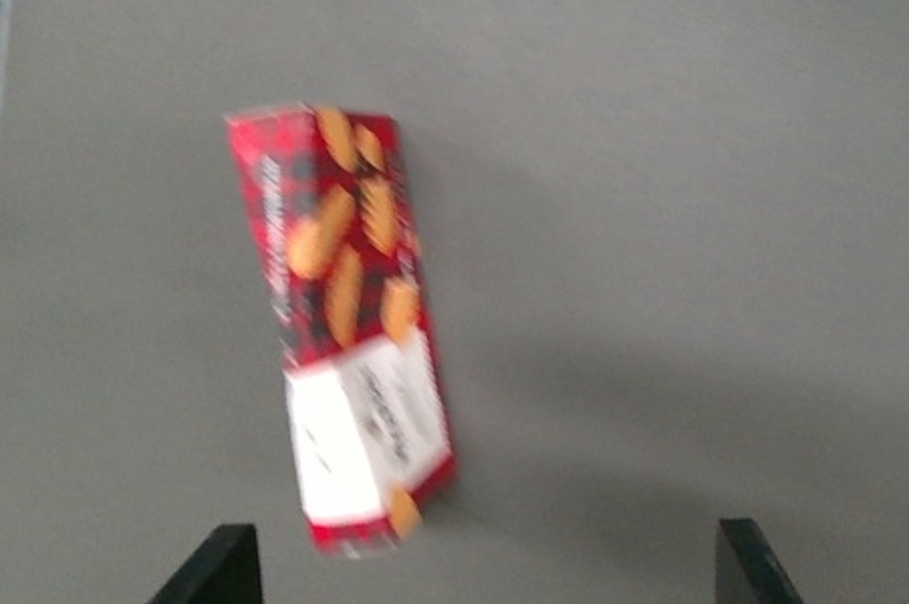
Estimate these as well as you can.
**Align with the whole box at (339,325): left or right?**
left

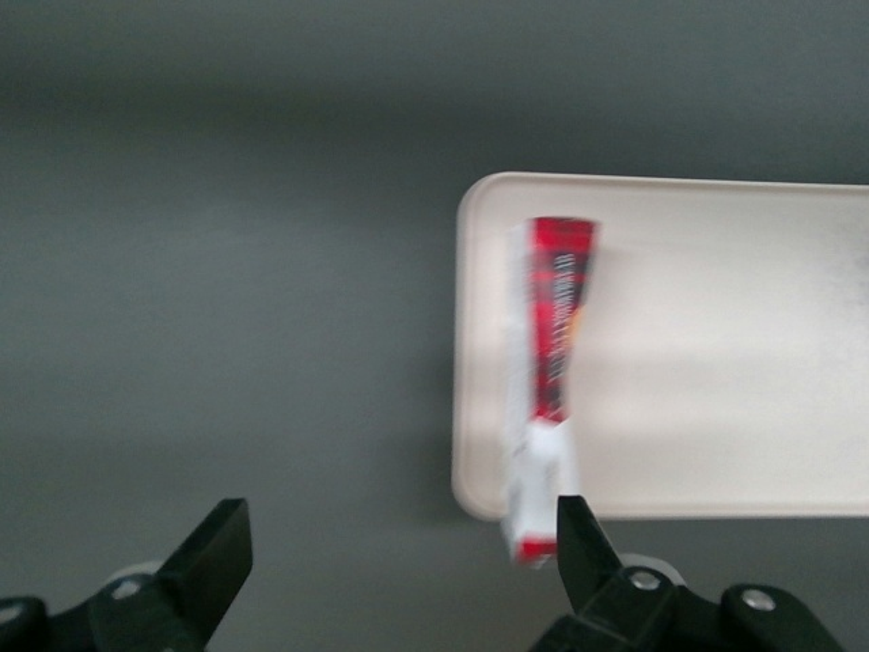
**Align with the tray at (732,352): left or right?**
right

